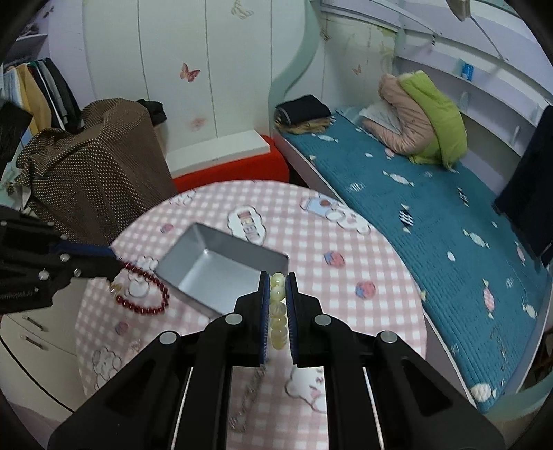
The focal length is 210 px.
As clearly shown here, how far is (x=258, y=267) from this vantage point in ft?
0.943

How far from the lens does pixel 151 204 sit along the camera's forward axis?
0.704 meters

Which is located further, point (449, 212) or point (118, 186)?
point (449, 212)

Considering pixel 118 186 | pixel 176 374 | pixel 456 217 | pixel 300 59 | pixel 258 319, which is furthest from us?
pixel 300 59

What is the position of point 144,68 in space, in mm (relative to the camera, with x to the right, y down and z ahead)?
(-755, -902, 799)

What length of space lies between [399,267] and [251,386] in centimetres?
26.7

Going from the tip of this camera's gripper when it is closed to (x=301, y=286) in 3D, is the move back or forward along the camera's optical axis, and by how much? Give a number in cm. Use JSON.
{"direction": "forward", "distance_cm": 15.1}

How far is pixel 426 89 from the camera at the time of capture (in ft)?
2.693

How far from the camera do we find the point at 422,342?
204 millimetres

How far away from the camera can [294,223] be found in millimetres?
357

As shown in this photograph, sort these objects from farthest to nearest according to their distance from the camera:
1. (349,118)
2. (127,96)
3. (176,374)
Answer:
(349,118) > (127,96) > (176,374)

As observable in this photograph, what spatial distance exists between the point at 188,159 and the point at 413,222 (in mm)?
1188

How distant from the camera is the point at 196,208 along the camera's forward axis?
15.37 inches

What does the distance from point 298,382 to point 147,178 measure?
85.9 cm

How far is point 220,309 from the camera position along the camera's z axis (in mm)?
254

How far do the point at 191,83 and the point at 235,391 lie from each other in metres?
1.393

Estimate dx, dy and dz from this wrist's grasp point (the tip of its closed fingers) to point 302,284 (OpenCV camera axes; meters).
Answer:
(0.035, 0.043, 0.153)

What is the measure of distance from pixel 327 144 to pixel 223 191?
2.901 feet

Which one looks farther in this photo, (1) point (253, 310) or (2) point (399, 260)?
(2) point (399, 260)

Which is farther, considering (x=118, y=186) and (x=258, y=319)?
(x=118, y=186)

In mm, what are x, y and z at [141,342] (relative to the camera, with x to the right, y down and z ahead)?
(-184, 160, 217)

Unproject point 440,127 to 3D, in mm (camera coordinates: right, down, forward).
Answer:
(914, -540, 827)

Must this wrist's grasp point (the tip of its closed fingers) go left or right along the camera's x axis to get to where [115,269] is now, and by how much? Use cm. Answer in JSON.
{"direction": "left", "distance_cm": 11.9}

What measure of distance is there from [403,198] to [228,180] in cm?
91.4

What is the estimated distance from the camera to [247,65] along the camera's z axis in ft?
3.400

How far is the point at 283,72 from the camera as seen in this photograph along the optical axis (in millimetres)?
1131

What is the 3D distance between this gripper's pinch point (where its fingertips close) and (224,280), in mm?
178
